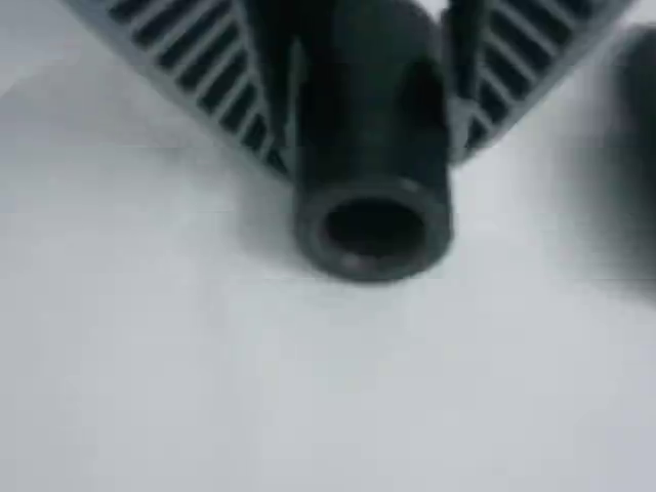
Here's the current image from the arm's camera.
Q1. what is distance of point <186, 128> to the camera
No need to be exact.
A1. Around 12cm.

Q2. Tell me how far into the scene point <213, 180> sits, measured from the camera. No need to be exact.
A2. Around 13cm.

